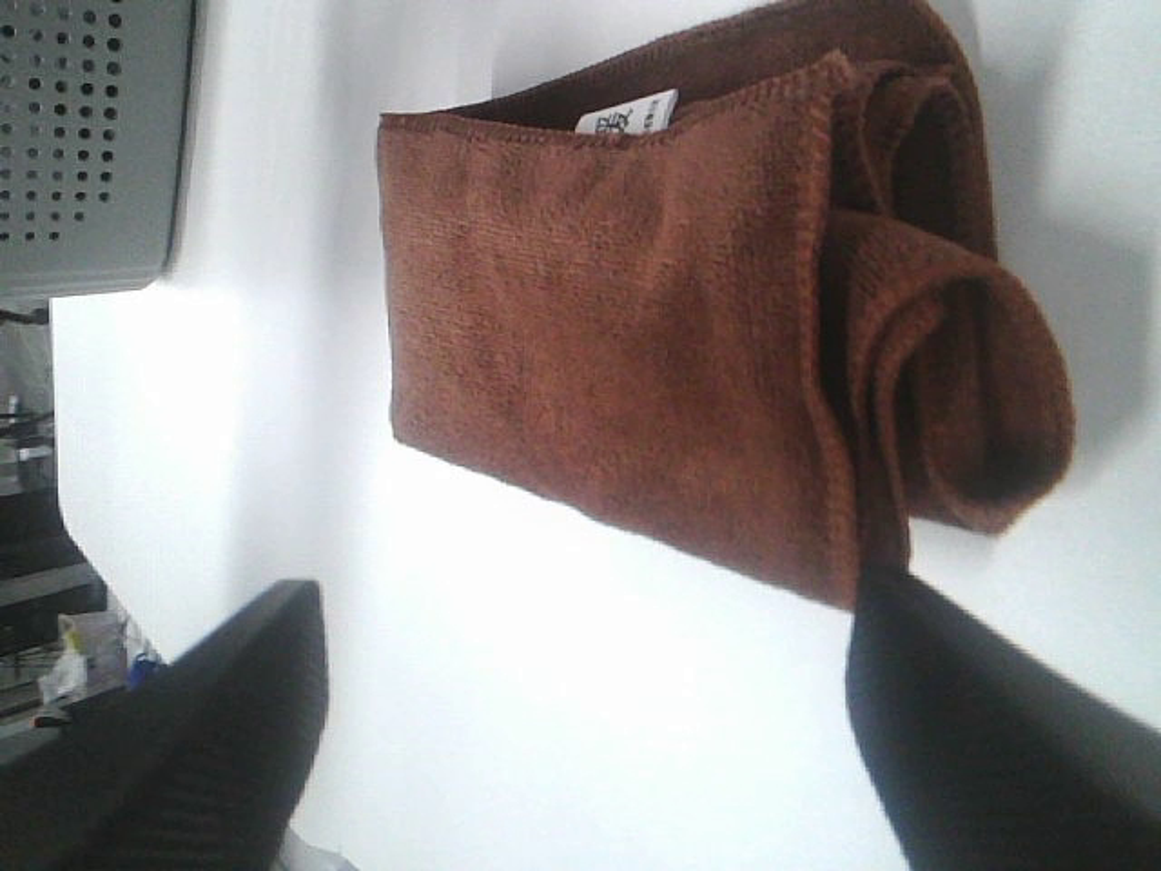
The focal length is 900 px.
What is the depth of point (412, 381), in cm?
24.0
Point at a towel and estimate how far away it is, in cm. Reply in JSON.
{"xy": [690, 311], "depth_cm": 17.2}
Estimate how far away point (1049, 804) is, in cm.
7.5
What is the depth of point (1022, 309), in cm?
15.1
